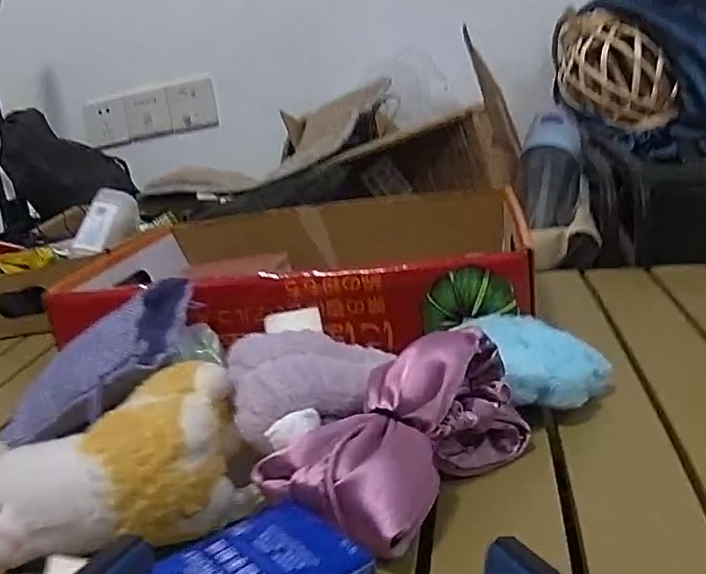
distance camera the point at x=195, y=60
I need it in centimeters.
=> Its depth is about 116.3 centimeters.
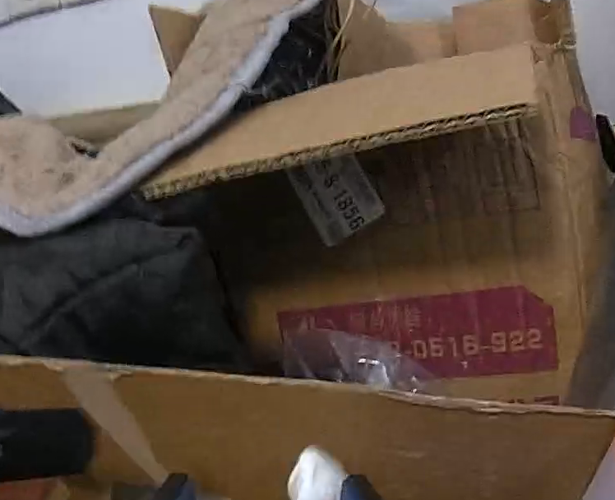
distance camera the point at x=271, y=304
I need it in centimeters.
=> Its depth is about 35.9 centimeters.
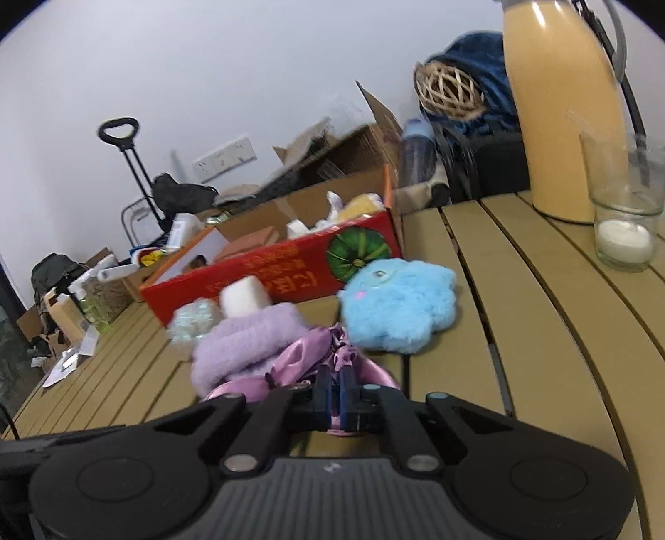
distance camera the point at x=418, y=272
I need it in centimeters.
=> Its depth is about 22.0 centimeters.
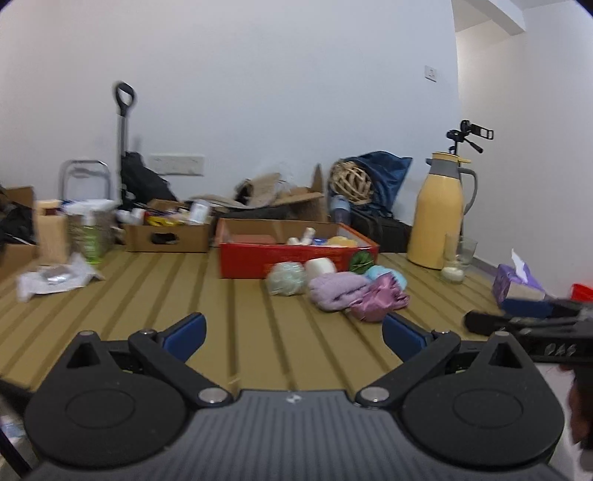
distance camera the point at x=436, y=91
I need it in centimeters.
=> Its depth is about 127.3 centimeters.
